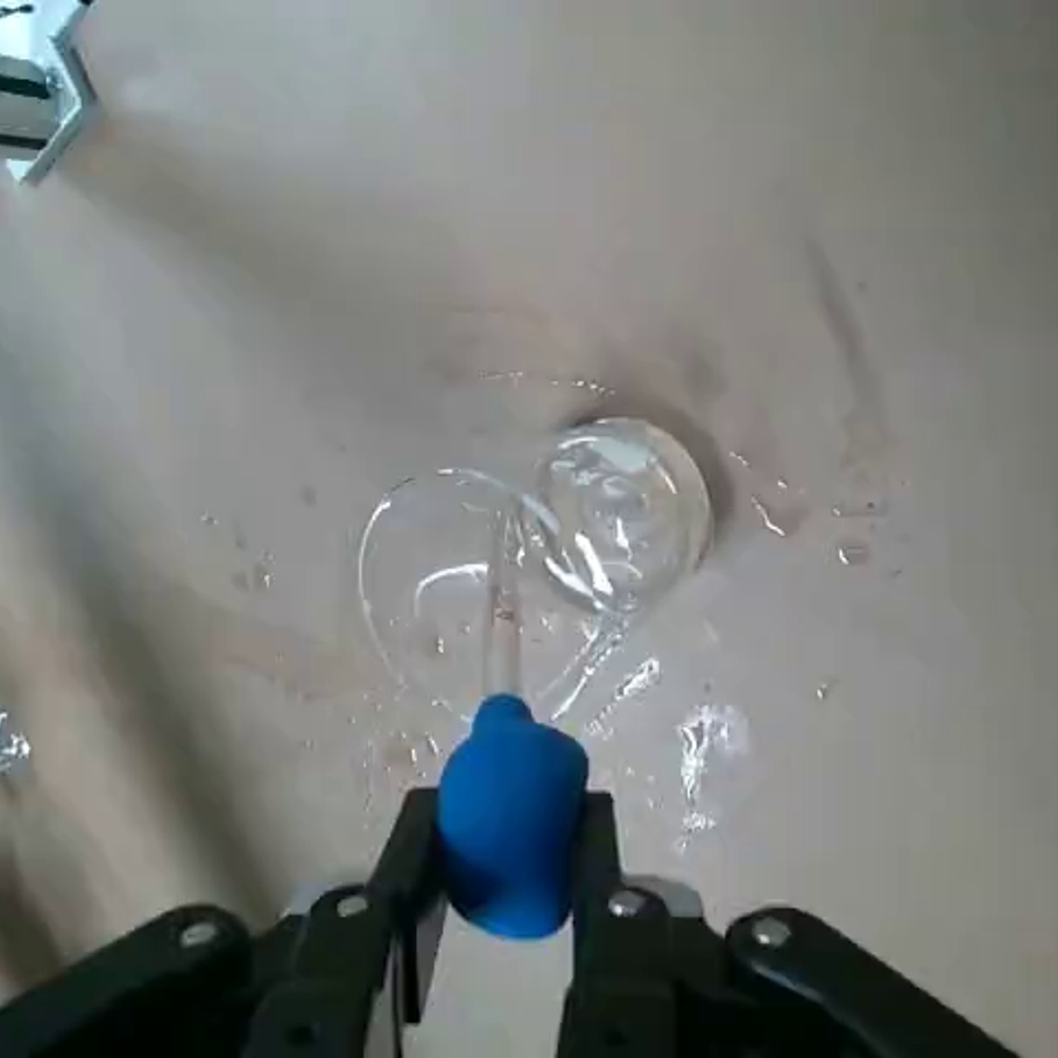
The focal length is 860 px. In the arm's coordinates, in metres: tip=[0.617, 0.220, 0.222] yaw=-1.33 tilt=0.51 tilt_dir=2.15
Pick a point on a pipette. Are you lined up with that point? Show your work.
Pipette: pixel (510, 792)
Spot straight below the gripper: (797, 531)
Gap right in the image ~ 0.008 m (measured in the arm's xy plane; from this camera angle, the point appears left of the landing spot)
Gap up in the image ~ 0.019 m (measured in the arm's xy plane; from this camera angle, the point appears below the landing spot)
Image right, in the arm's axes = (cos(yaw), sin(yaw)) = (cos(-1.33), sin(-1.33)) = (0.238, -0.971)
Image up, in the arm's axes = (-sin(yaw), cos(yaw)) = (0.971, 0.238)
Move = gap right * image right + gap up * image up = 0.008 * (0.238, -0.971) + 0.019 * (0.971, 0.238) = (0.020, -0.003) m
New position = tip + move = (0.617, 0.220) + (0.020, -0.003) = (0.637, 0.217) m
Distance to move = sqrt(0.020**2 + (-0.003)**2) = 0.02022 m
Lined up (within 0.02 m)? 0.02022 >= 0.02, so no
